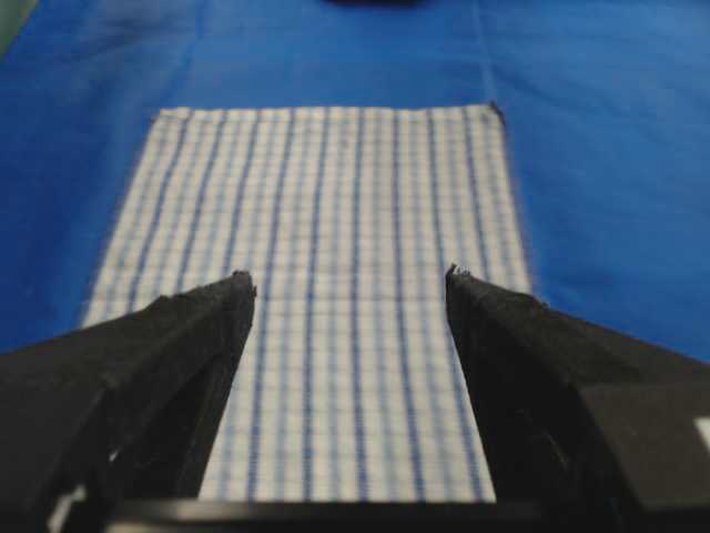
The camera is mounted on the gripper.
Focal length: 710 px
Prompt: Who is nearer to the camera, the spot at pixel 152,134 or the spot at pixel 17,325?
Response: the spot at pixel 17,325

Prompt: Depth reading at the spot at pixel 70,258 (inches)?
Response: 17.6 inches

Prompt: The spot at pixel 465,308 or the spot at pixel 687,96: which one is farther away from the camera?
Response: the spot at pixel 687,96

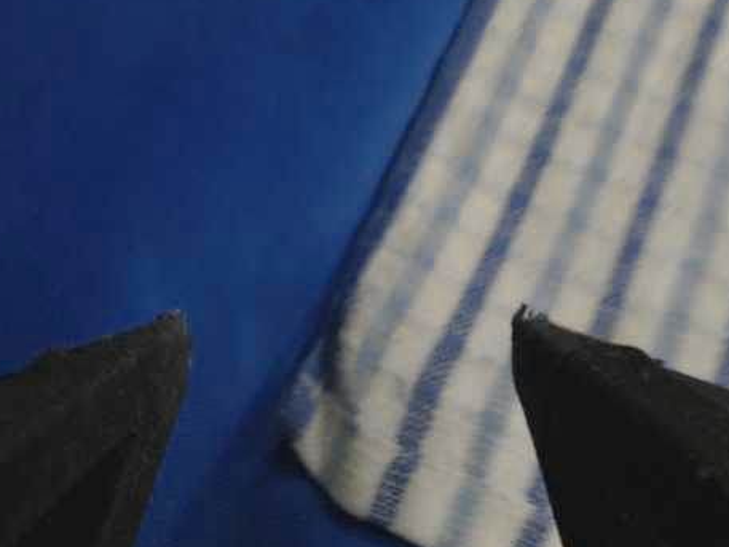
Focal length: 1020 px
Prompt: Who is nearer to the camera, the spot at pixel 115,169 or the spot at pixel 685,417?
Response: the spot at pixel 685,417

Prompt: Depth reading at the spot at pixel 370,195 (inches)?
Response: 9.1 inches

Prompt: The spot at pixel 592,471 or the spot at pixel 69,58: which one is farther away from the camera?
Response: the spot at pixel 69,58

